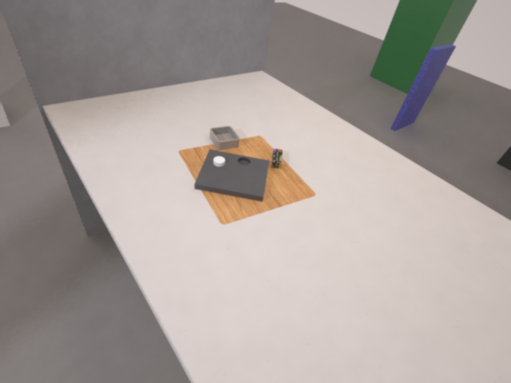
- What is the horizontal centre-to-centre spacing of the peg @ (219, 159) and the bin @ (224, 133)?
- About 13 cm.
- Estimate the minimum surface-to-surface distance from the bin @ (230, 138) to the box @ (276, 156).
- About 10 cm.
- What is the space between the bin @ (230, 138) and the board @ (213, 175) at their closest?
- About 3 cm.
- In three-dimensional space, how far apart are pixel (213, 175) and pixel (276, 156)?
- About 19 cm.
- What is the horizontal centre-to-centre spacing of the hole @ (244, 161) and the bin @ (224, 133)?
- About 12 cm.
